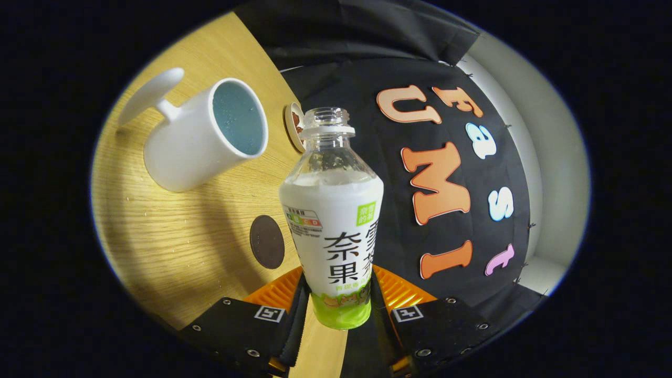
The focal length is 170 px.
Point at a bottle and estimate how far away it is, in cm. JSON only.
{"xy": [332, 220], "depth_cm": 7.6}
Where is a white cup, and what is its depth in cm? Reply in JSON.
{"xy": [205, 134], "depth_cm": 6.0}
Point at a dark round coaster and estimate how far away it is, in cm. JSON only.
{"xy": [267, 242], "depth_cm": 25.5}
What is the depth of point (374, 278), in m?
0.115
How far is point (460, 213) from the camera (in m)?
0.604
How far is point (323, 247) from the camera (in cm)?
8.3
